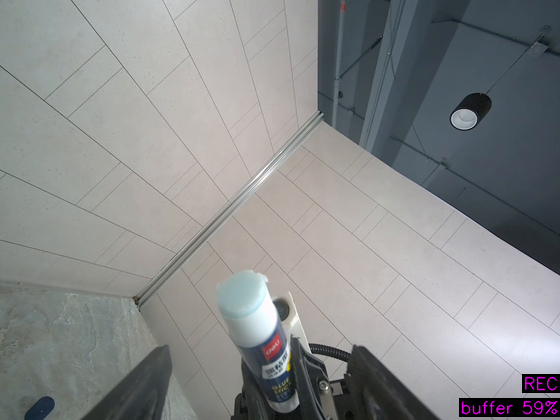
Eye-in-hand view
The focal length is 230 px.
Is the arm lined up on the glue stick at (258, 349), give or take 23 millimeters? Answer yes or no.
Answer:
yes
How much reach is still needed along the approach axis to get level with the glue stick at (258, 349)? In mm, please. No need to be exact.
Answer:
~12 millimeters
